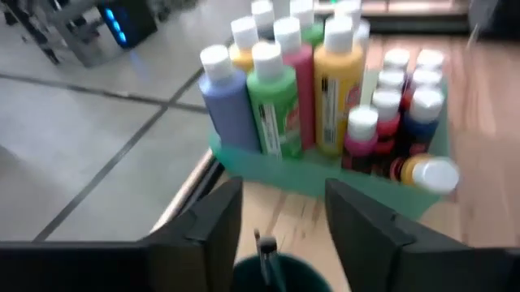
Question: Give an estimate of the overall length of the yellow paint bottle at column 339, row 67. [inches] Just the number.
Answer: 6.1

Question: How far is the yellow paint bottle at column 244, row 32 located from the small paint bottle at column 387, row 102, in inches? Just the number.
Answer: 6.4

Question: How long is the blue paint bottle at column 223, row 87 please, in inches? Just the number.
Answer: 4.3

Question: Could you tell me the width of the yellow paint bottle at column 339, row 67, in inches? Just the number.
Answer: 1.8

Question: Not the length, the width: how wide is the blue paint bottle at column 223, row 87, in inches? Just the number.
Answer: 1.7

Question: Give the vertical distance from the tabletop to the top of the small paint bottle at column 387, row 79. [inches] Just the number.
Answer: 4.0

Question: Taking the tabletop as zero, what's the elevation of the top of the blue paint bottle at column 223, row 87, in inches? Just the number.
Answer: 6.5

